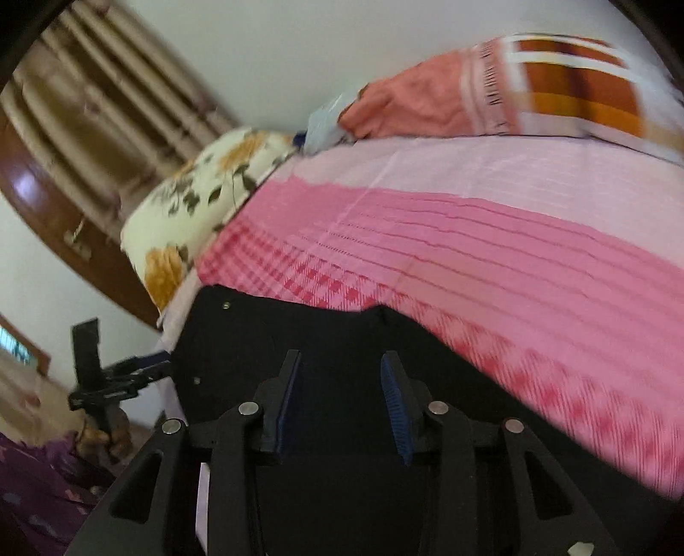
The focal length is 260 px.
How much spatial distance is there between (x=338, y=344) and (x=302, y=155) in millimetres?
559

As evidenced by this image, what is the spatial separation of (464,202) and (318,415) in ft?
0.813

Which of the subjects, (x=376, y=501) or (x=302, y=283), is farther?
(x=302, y=283)

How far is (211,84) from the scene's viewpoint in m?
0.732

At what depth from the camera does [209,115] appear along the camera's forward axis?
803mm

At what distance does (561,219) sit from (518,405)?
0.170 meters

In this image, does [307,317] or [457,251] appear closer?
[457,251]

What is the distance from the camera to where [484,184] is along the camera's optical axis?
0.244 metres

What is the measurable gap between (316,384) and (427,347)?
3.58 inches

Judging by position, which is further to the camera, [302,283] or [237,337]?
[302,283]

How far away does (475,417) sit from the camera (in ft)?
0.432

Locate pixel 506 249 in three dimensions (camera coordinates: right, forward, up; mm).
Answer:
(142, 193, 36)

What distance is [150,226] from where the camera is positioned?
0.614 metres

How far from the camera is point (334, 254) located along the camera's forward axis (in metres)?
0.316

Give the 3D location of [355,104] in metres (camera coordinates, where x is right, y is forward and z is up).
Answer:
(0.028, 0.420, 0.361)

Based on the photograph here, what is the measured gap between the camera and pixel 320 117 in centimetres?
50.8

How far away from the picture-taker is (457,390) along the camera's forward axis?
0.484 feet

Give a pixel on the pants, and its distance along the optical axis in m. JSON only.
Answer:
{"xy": [342, 333], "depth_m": 0.212}
